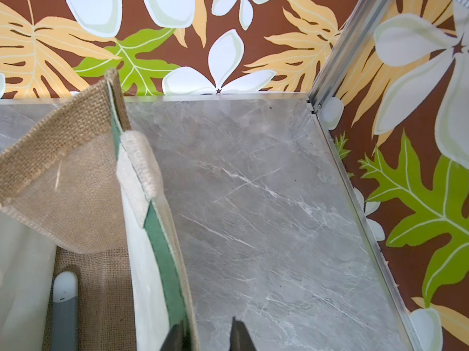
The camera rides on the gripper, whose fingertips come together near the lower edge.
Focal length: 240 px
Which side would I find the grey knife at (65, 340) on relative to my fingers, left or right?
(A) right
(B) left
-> (B) left
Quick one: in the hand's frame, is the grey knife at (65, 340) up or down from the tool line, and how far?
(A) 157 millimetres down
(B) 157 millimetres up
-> (A) 157 millimetres down
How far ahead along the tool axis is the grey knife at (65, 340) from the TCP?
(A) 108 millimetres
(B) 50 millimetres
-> (A) 108 millimetres
